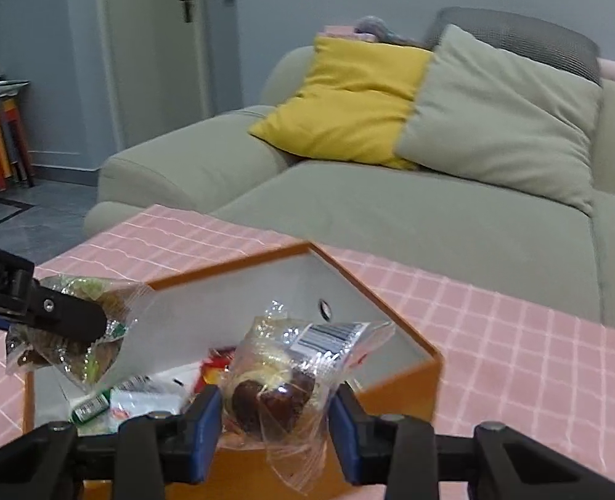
Looking through the camera, pixel <366, 24> is about 1.320 m away.
In camera coordinates, pixel <448, 92> has a depth of 0.972 m.
Straight-line distance, pixel <448, 92> to pixel <301, 417>: 0.993 m.
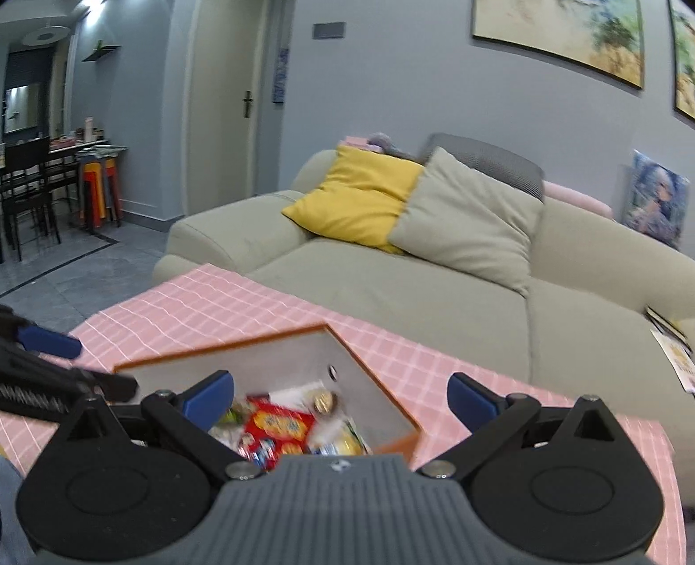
Looking through the camera, pixel <176, 43> is about 1.611 m away.
In camera coordinates, pixel <177, 260> has a depth of 0.877 m.
Straight-line distance, pixel <601, 188> to pixel <319, 437>: 1.408 m.
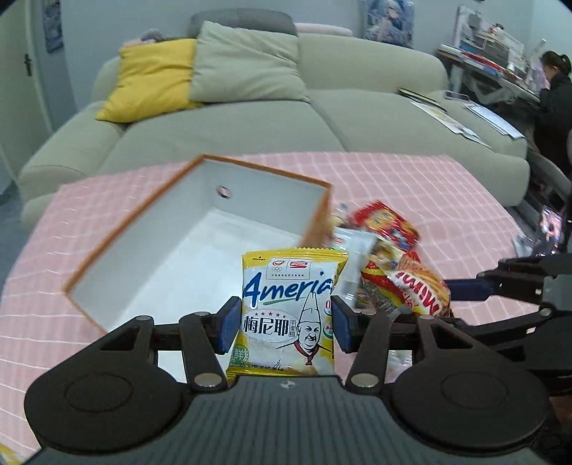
Looking through the camera, pixel <229, 219> is about 0.455 m away.
In camera coordinates, pixel <410, 244> has a depth of 0.409 m.
Straight-line distance, pixel <410, 244> to pixel <229, 219>: 0.311 m.
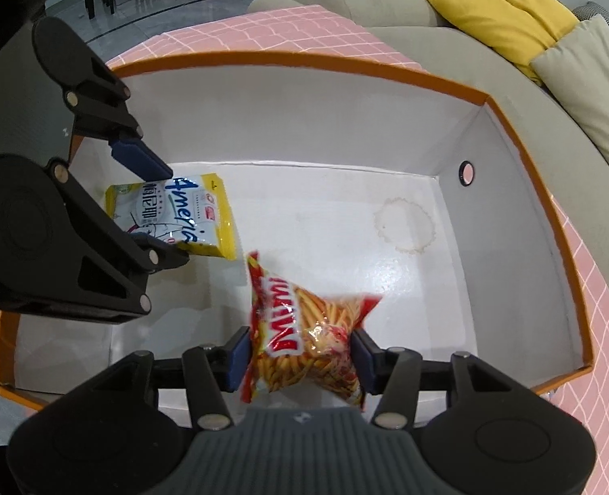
Looking through the camera, pixel <343, 355> is about 0.125 m away.
In camera coordinates, pixel <122, 269> has a depth of 0.109 m.
Straight-line distance, pixel <122, 269> to pixel <452, 338>: 0.228 m.
